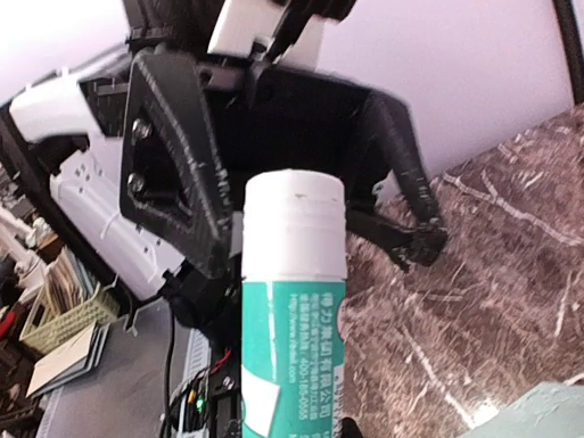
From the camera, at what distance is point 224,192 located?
0.096 m

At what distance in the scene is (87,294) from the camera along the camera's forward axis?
28.88 inches

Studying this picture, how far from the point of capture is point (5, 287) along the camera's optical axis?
2.633 meters

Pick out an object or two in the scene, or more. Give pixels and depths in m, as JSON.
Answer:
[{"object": "green-and-white glue stick", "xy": [290, 352], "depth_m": 0.075}]

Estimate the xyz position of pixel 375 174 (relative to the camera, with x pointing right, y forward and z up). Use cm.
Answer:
(3.8, 17.4, 2.0)

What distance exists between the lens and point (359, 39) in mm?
551

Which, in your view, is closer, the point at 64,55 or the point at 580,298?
the point at 580,298

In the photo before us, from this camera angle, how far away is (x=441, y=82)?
1.931 ft

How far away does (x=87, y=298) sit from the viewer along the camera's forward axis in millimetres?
728

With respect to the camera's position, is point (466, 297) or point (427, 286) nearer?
point (466, 297)

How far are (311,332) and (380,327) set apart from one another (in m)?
0.387

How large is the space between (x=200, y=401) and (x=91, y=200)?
28.7 cm

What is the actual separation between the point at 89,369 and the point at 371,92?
2.305 ft

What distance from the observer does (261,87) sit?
0.150 m

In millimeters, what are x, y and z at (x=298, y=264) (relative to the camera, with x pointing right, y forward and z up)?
(1, 78, -9)

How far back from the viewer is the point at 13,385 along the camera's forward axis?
235.0cm

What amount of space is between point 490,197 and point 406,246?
45.2cm

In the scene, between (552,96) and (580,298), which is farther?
(552,96)
